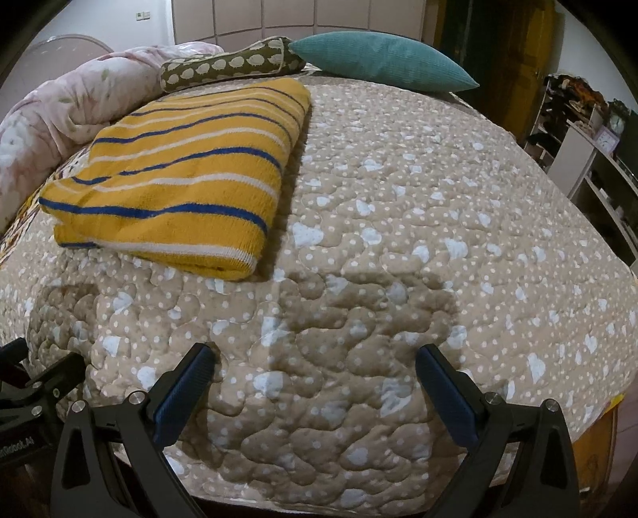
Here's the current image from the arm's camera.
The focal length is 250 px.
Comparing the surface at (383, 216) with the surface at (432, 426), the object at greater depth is the surface at (383, 216).
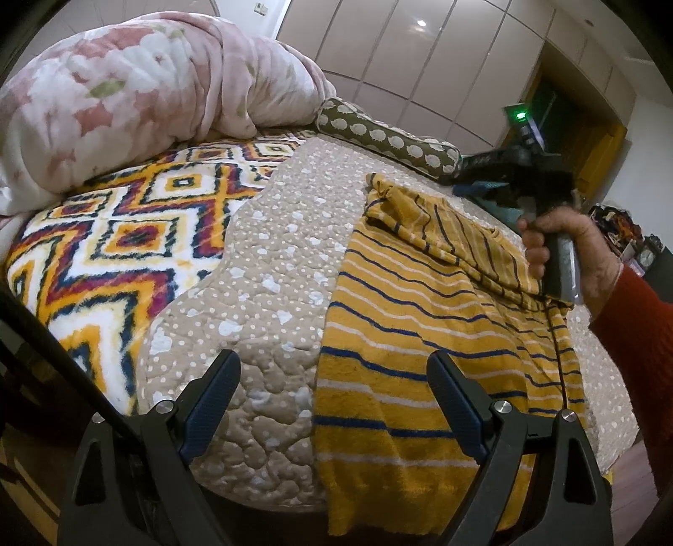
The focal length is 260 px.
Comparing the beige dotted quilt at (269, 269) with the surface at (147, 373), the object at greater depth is the beige dotted quilt at (269, 269).
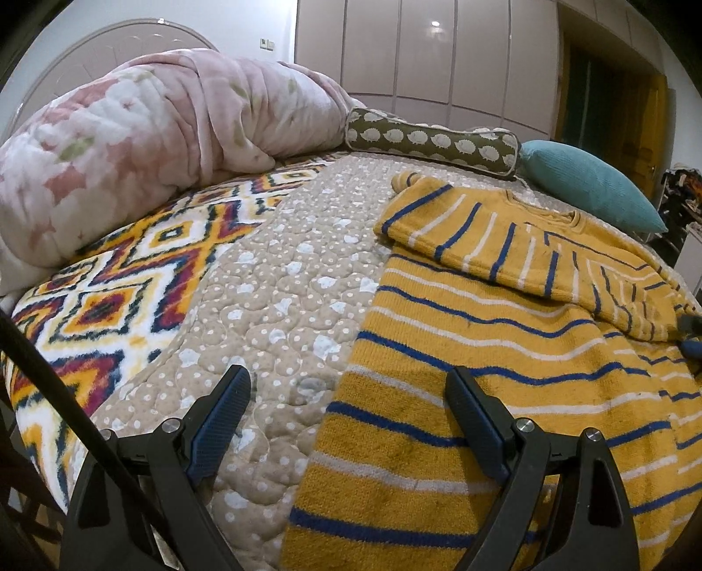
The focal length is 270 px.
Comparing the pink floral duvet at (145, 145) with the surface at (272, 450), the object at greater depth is the pink floral duvet at (145, 145).
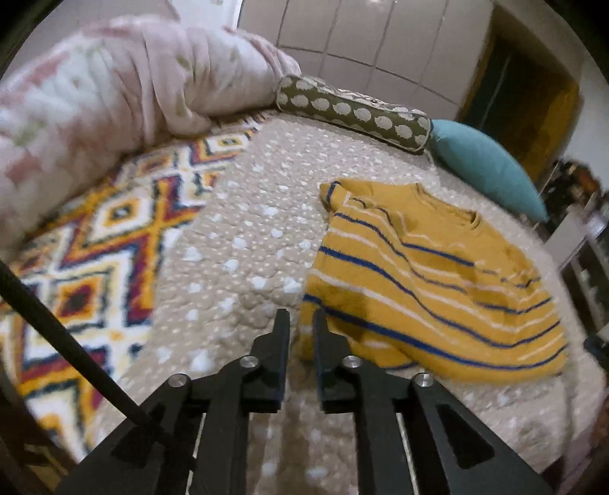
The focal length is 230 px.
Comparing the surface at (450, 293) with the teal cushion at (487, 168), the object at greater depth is the teal cushion at (487, 168).
